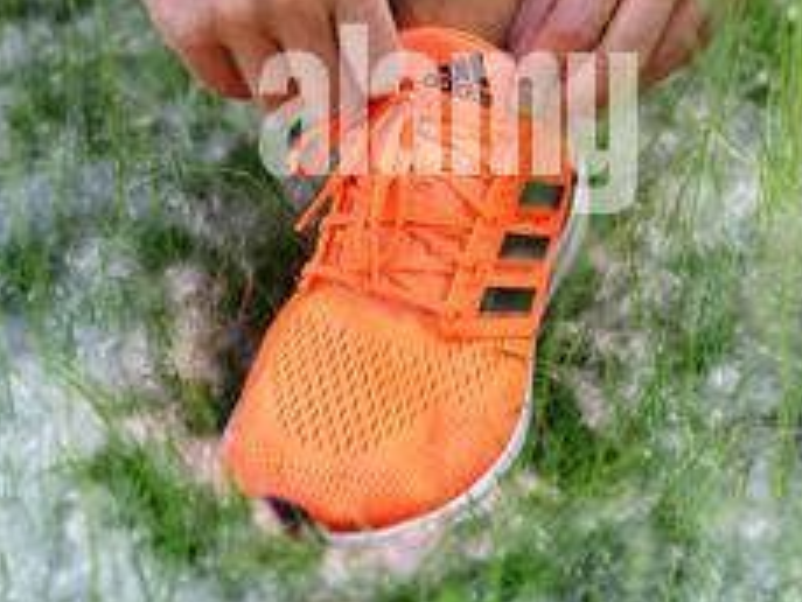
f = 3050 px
* **required jaw opening for the orange running shoe at pixel 411,309:** 90 mm.
